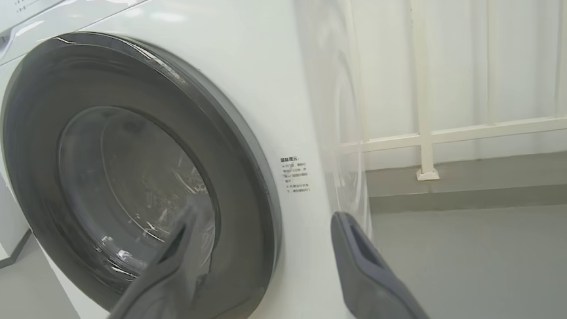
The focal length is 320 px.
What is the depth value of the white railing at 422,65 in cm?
101.6 cm
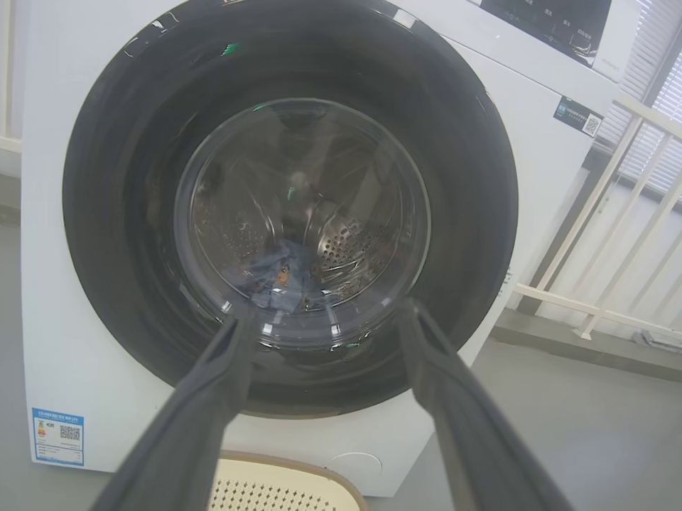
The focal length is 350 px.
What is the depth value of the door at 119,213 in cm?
33.5 cm
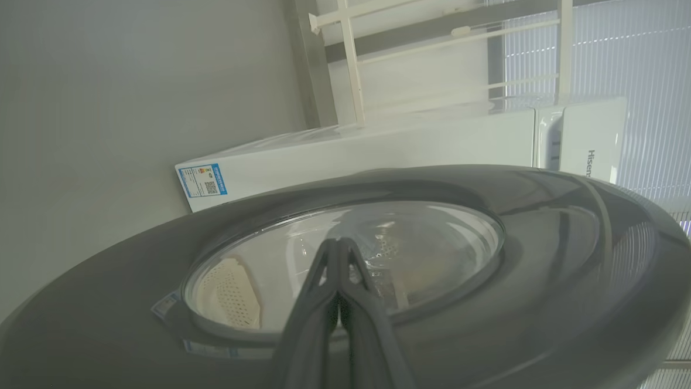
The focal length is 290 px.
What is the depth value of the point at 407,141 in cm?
46.0 cm
